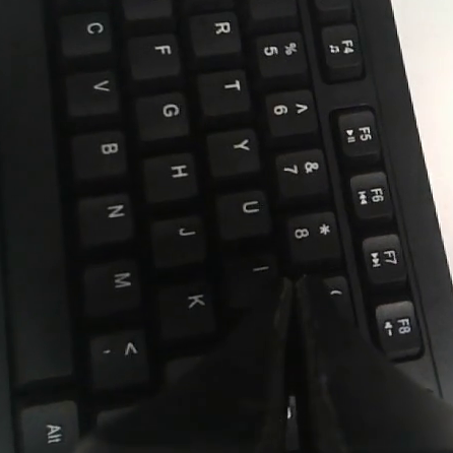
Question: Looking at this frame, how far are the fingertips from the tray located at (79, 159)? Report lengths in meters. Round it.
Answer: The camera can't see the tray from here.

Question: Find a keyboard. Give the pixel, then the depth in meters.
Answer: (167, 128), 0.15 m

